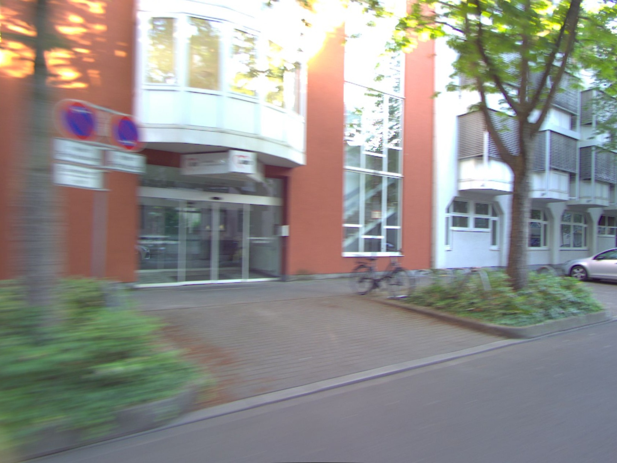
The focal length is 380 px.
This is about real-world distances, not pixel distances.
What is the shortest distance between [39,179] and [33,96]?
691 mm

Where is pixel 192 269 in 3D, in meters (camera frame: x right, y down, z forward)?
(-3.93, 1.23, 13.05)

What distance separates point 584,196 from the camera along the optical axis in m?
19.7

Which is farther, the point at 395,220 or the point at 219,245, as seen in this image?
the point at 219,245

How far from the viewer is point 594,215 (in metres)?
23.7

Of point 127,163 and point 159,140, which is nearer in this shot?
point 127,163

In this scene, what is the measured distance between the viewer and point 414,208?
1454 cm

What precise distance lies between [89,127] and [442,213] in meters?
12.6

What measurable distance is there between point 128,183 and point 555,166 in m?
18.0

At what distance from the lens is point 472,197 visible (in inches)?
653

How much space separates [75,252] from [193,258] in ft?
34.0

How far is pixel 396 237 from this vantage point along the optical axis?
14.2m

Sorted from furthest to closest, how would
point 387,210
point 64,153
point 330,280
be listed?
point 387,210 → point 330,280 → point 64,153

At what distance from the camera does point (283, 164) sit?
1146 cm

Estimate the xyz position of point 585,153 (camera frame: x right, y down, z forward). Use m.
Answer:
(14.52, -3.92, 19.44)

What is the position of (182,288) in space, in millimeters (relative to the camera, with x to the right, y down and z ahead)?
(-3052, 1328, 9317)

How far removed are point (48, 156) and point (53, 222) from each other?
57 cm

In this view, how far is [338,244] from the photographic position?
12.6 m

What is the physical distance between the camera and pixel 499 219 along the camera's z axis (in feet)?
56.9

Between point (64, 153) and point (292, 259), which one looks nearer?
point (64, 153)

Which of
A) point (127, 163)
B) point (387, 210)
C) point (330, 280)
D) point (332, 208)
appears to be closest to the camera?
point (127, 163)

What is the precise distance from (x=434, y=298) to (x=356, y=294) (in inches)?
86.7

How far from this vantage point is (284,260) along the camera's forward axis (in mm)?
11562
